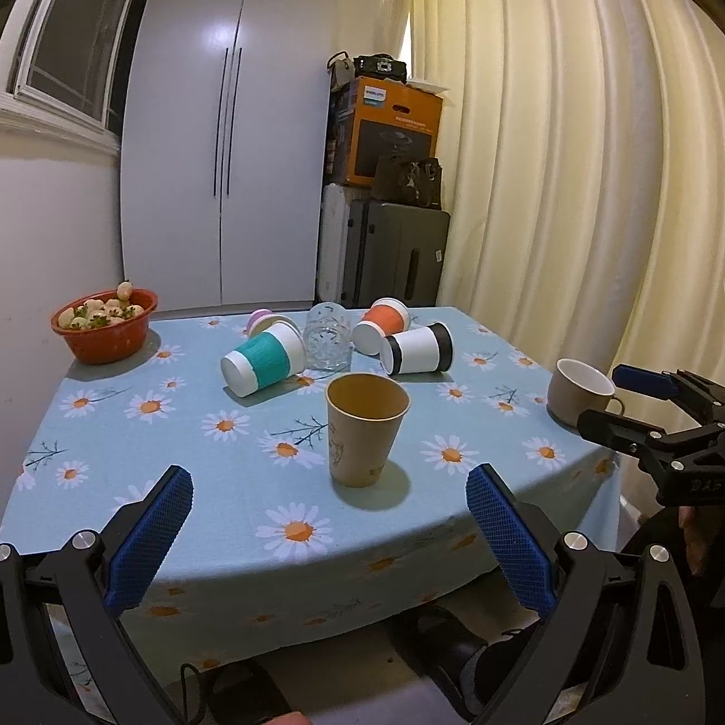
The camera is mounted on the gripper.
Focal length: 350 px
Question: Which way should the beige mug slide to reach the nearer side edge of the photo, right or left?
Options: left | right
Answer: right

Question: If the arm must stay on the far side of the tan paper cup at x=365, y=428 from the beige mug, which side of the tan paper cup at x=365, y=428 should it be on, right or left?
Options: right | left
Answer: left

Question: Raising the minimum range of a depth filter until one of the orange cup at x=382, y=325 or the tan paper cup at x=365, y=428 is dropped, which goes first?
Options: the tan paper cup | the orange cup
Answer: the tan paper cup

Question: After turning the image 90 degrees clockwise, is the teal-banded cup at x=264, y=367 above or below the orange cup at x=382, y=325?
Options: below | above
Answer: above

